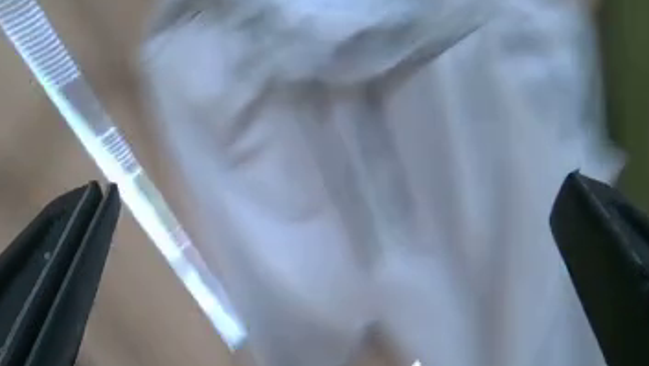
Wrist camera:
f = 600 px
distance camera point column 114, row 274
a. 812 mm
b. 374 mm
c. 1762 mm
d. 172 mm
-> a
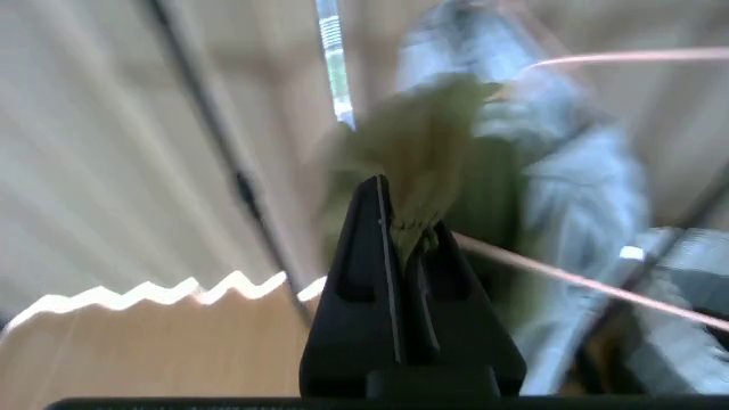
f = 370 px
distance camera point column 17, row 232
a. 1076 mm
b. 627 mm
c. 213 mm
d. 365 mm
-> a
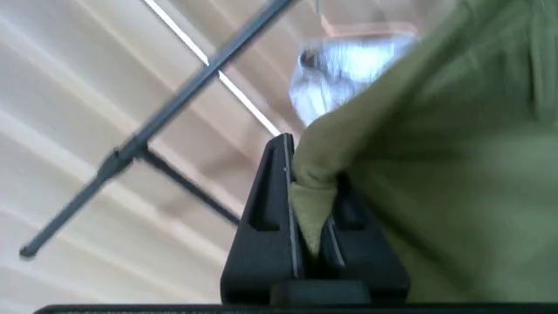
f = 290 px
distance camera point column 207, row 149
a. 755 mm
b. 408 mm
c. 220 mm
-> a
